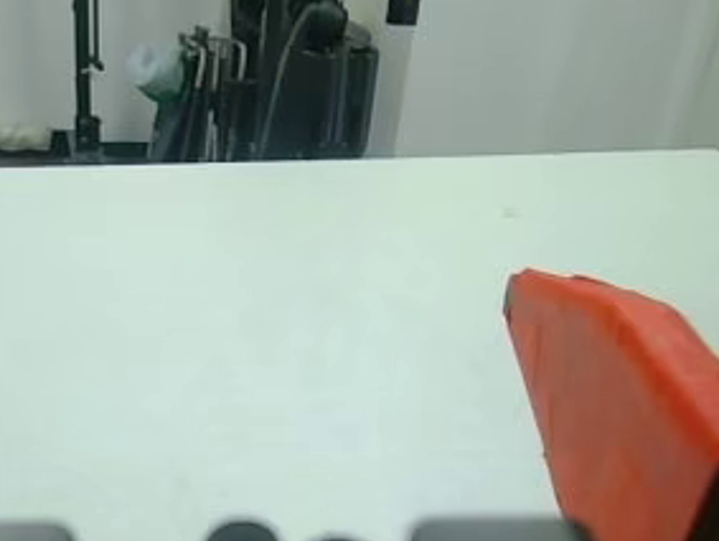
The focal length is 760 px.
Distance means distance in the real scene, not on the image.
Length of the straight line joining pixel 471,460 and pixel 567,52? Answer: 115.8in.
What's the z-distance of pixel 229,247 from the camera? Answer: 19.2in.
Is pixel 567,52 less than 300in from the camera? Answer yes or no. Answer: Yes.
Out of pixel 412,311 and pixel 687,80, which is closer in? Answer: Pixel 412,311.
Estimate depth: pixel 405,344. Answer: 14.9in.
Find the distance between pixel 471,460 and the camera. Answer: 11.1in.
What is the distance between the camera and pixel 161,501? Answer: 9.0in.
